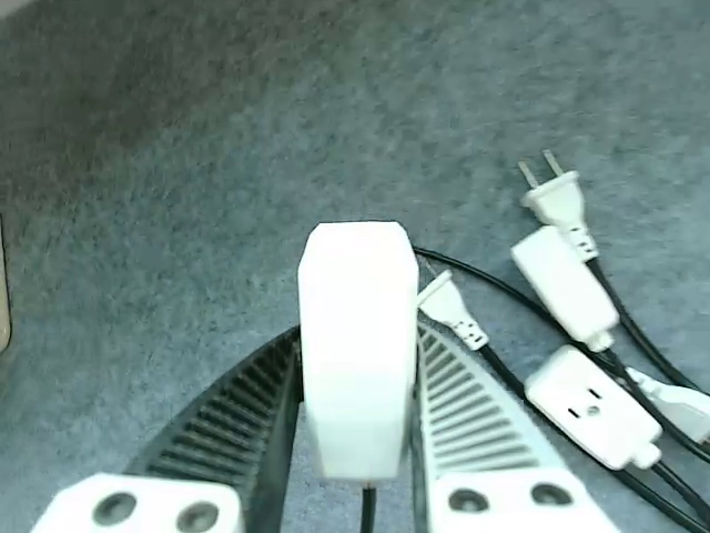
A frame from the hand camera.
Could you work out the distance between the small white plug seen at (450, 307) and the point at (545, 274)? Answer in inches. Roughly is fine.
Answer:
2
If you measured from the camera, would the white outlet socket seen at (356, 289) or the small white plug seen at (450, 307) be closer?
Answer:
white outlet socket
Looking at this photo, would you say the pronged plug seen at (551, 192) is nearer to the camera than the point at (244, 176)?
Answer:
yes
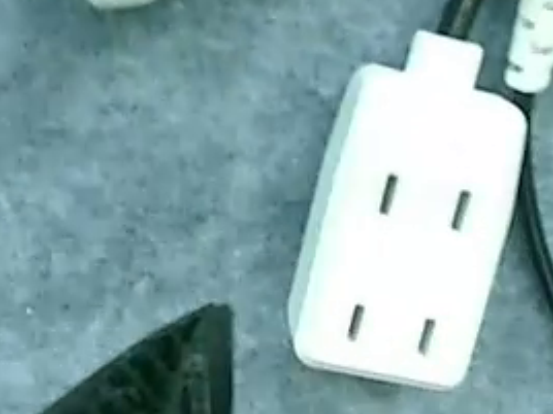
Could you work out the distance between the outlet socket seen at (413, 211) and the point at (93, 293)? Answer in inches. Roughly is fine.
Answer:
3
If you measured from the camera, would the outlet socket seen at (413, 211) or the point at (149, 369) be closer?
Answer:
point at (149, 369)
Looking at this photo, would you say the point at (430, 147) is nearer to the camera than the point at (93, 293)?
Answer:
yes
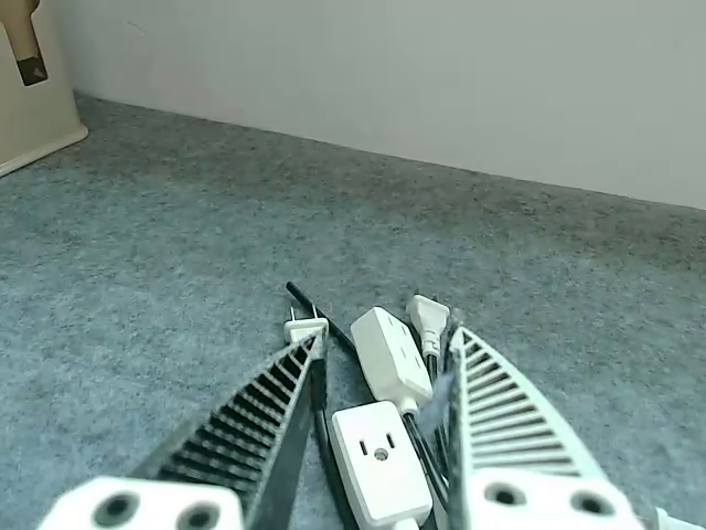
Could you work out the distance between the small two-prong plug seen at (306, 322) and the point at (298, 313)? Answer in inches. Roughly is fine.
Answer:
1
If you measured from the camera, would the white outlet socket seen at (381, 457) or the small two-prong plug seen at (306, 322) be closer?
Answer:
white outlet socket
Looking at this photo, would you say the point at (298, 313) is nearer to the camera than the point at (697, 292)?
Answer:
yes
